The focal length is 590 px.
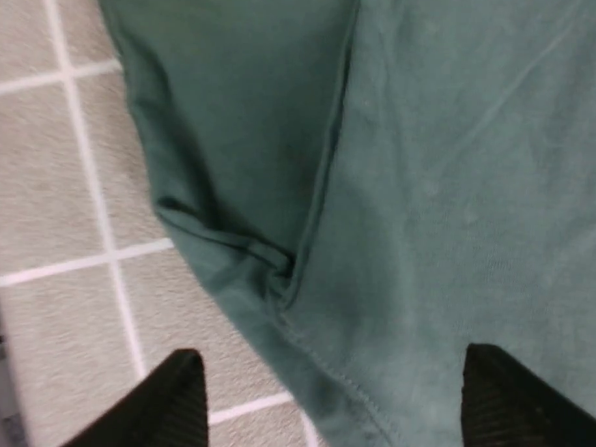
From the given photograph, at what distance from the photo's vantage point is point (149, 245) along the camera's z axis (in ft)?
0.514

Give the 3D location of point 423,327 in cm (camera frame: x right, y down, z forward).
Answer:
(3.4, 2.8, 15.8)

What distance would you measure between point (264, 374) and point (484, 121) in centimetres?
9.0

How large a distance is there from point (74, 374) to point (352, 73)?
10.8cm

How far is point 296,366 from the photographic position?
15.6 centimetres

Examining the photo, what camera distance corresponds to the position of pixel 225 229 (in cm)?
15.5

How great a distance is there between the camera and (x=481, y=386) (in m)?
0.105

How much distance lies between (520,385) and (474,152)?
80 mm

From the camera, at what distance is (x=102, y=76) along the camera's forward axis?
15.6cm

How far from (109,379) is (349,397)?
64mm

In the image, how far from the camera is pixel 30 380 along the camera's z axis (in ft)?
0.516

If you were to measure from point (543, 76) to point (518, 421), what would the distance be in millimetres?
105

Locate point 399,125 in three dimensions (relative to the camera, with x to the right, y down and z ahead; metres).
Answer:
(0.027, -0.026, 0.157)

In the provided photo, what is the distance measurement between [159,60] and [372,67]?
5.5 centimetres

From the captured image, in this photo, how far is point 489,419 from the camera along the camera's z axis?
0.330 ft

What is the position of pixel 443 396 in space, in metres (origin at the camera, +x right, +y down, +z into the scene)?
(0.039, 0.047, 0.159)

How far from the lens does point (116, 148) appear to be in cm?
15.6

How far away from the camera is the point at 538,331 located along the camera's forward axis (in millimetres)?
160
